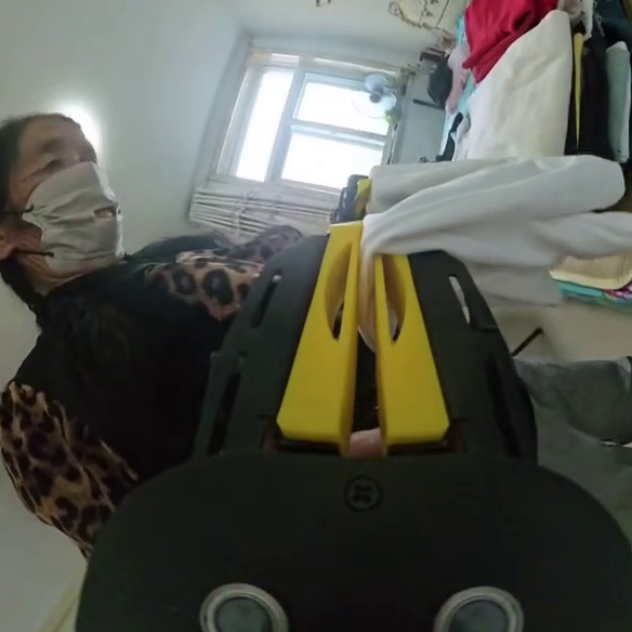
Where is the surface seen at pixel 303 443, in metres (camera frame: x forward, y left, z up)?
(0.067, 0.003, -0.029)

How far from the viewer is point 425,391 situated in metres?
0.068

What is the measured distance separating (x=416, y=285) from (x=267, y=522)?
74mm

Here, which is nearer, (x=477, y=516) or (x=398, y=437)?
(x=477, y=516)

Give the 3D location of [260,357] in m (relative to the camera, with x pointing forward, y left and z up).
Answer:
(0.079, 0.015, -0.011)

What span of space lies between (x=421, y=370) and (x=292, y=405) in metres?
0.032

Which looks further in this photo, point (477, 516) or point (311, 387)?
point (311, 387)

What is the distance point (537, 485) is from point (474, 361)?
0.034 m

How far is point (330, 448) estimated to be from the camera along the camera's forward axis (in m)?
0.067

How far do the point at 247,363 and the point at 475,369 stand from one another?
58 mm

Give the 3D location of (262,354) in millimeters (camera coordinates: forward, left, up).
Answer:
(80, 14, -10)

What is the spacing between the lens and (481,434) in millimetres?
58

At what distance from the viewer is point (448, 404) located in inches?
2.55

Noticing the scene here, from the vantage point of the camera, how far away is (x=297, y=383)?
0.074 m

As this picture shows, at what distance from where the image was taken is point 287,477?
53mm

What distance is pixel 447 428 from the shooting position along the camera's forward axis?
0.203ft

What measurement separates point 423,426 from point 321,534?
1.23 inches

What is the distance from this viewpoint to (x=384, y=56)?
3294 mm

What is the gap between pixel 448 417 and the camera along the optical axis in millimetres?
63
